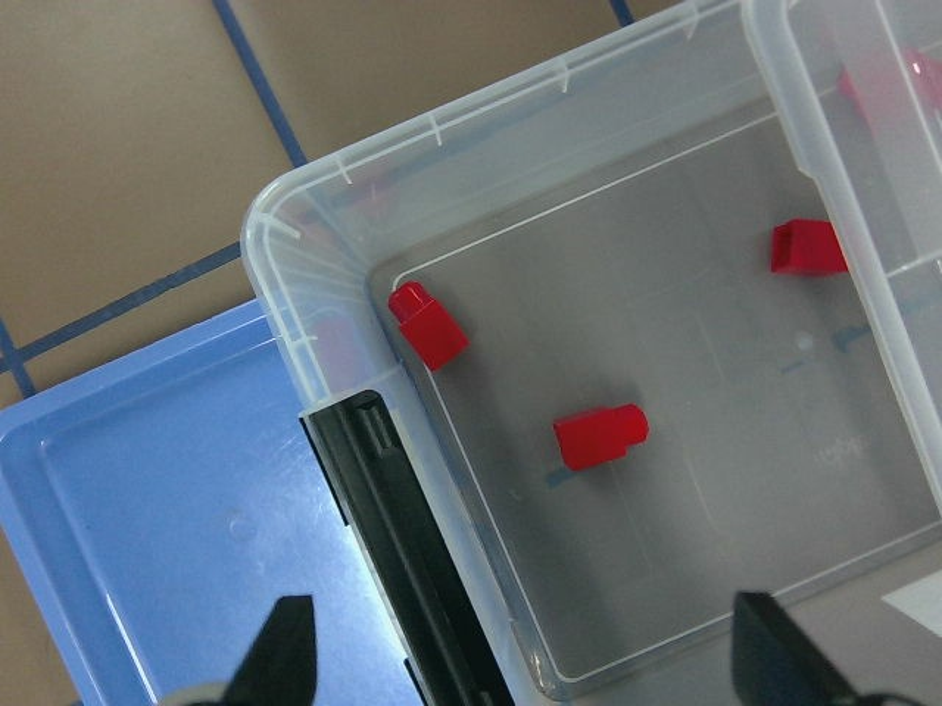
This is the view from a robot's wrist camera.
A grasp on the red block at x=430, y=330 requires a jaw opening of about 3.0cm.
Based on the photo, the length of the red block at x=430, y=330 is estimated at 5.7cm.
